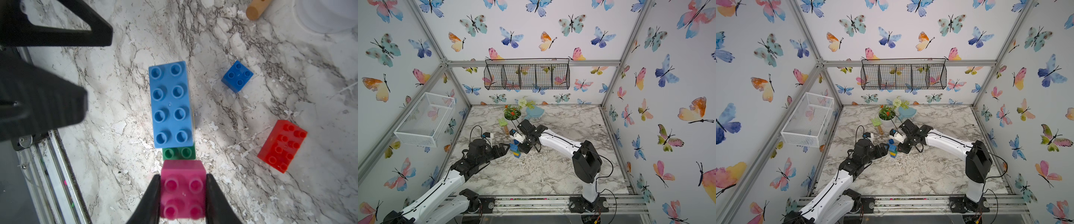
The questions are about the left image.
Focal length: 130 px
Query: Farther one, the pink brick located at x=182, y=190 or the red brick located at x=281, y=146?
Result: the red brick
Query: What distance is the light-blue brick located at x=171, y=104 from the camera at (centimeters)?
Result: about 9.8 centimeters
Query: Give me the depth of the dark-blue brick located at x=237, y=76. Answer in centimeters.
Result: about 18.8 centimeters
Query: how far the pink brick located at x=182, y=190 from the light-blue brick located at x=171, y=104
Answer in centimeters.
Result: about 5.6 centimeters
